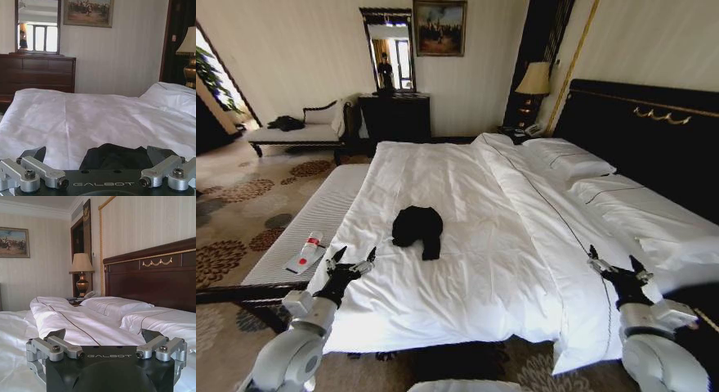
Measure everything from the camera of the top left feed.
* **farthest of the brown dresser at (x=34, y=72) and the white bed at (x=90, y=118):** the brown dresser
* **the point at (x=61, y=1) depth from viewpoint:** 3.44 m
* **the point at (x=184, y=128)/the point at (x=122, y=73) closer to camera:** the point at (x=184, y=128)
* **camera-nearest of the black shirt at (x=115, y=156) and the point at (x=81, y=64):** the black shirt at (x=115, y=156)
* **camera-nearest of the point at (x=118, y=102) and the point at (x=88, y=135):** the point at (x=88, y=135)
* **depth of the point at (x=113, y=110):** 1.30 m
